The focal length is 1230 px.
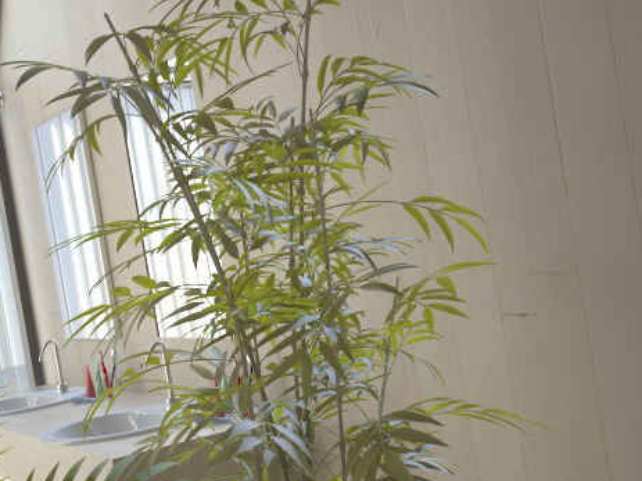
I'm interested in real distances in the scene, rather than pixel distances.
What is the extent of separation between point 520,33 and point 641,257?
495mm

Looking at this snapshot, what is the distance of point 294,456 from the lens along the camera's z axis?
71.9 inches

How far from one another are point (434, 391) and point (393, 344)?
0.69 m

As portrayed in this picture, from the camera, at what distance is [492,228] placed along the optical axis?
245 cm

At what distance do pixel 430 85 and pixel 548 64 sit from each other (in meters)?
0.39

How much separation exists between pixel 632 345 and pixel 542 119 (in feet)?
1.48

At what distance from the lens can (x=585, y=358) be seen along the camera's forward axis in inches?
88.6

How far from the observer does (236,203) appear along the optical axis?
6.81ft

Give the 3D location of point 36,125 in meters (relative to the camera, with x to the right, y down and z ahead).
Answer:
(-1.17, -0.47, 5.15)

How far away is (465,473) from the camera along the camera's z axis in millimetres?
2673

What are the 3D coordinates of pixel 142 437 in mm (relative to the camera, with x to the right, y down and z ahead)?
(-490, 543, 3415)

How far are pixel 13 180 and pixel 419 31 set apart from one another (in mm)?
3428

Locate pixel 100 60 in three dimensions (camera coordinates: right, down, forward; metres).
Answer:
(-0.76, -0.63, 4.35)

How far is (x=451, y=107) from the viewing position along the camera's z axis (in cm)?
252

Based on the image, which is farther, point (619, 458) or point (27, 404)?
point (27, 404)

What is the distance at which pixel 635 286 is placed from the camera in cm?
210

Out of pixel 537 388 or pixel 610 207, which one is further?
pixel 537 388

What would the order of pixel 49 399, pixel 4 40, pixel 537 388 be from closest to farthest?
1. pixel 537 388
2. pixel 49 399
3. pixel 4 40

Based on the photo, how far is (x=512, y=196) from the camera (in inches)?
93.6

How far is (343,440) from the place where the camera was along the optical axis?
6.89 ft

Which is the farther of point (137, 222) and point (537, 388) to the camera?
point (537, 388)

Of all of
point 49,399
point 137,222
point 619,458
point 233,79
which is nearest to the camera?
point 137,222

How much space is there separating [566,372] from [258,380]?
616 mm
